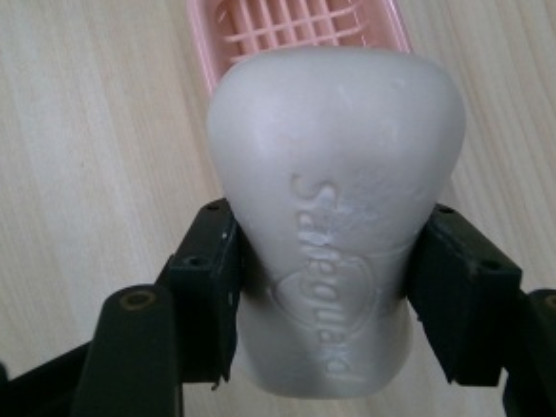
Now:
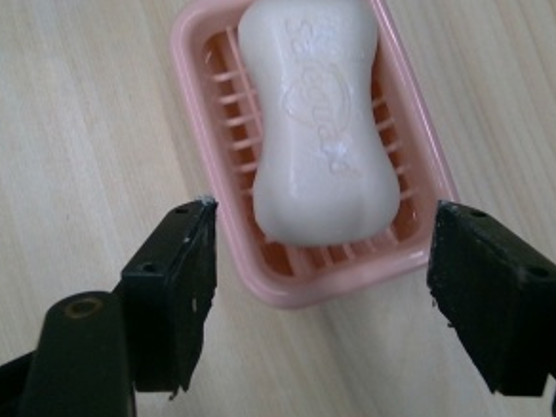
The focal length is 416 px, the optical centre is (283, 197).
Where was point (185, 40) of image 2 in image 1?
[200, 3]
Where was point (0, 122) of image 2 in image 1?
[21, 74]
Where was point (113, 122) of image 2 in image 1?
[127, 79]
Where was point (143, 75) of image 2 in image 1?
[157, 35]
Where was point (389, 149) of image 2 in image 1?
hidden
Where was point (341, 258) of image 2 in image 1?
hidden
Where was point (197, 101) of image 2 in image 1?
[208, 58]
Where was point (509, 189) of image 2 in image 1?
[492, 158]
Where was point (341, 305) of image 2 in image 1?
hidden
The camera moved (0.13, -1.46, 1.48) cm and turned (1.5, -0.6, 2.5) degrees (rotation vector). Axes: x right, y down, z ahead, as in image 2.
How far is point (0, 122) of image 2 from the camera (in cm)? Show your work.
In image 1: (21, 74)
Lens distortion: small
Without the rotation = (21, 74) rotated by (-1.5, 0.6, -2.5) degrees = (24, 98)
Disparity in x = 24 - 0 = 24 px
Pixels from centre = 24 - 283 = -259 px
Depth = (focal length * move right - pixels from centre * move ahead) / disparity = (416 * 0.13 - (-259) * 1.48) / 24 = (54.08 - (-383.32)) / 24 = 437.4 / 24 = 18.2 cm
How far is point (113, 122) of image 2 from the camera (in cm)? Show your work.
In image 1: (127, 79)
Lens distortion: small
Without the rotation = (127, 79) rotated by (-1.5, 0.6, -2.5) degrees = (128, 98)
Disparity in y = 98 - 122 = -24 px
Pixels from centre = 98 - 197 = -99 px
Depth = (focal length * move down - pixels from centre * move ahead) / disparity = (416 * (-1.46) - (-99) * 1.48) / (-24) = (-607.36 - (-146.52)) / (-24) = -460.84 / (-24) = 19.2 cm
